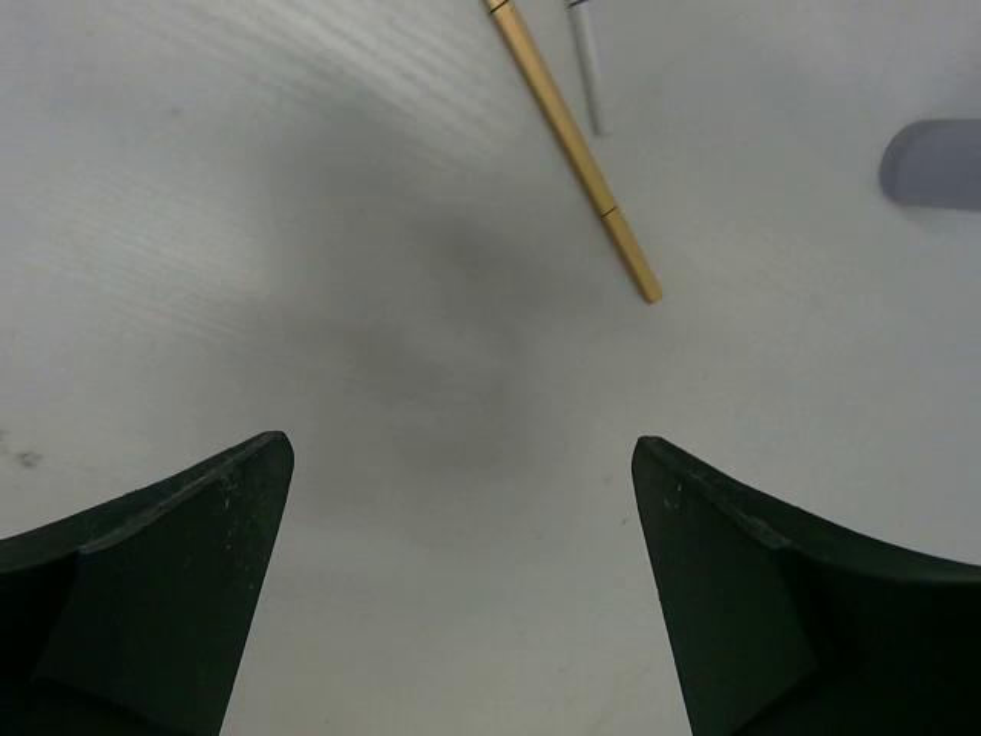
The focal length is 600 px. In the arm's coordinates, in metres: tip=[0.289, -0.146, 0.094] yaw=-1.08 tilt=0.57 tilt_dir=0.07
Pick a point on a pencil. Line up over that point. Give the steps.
Pencil: at (577, 154)
Spot straight below the gripper: (417, 350)
Gap right in the picture ≈ 0.056 m
Gap up in the picture ≈ 0.066 m
Picture right, in the arm's axes = (cos(yaw), sin(yaw)) = (cos(-1.08), sin(-1.08)) = (0.471, -0.882)
Picture up, in the arm's axes = (-sin(yaw), cos(yaw)) = (0.882, 0.471)
Move = gap right × picture right + gap up × picture up = 0.056 × (0.471, -0.882) + 0.066 × (0.882, 0.471) = (0.085, -0.018) m
New position = tip + move = (0.289, -0.146) + (0.085, -0.018) = (0.374, -0.164) m
Length of the move = √(0.085² + (-0.018)²) = 0.087 m
Lined up before moving (within 0.02 m)? 0.087 ≥ 0.02, so no
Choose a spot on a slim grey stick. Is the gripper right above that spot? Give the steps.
Slim grey stick: at (587, 69)
Spot straight below the gripper: (417, 350)
Gap right in the picture ≈ 0.059 m
Gap up in the picture ≈ 0.093 m
Picture right, in the arm's axes = (cos(yaw), sin(yaw)) = (cos(-1.08), sin(-1.08)) = (0.471, -0.882)
Picture up, in the arm's axes = (-sin(yaw), cos(yaw)) = (0.882, 0.471)
Move = gap right × picture right + gap up × picture up = 0.059 × (0.471, -0.882) + 0.093 × (0.882, 0.471) = (0.110, -0.008) m
New position = tip + move = (0.289, -0.146) + (0.110, -0.008) = (0.399, -0.154) m
Length of the move = √(0.110² + (-0.008)²) = 0.110 m
Lined up (within 0.02 m)? 0.110 ≥ 0.02, so no
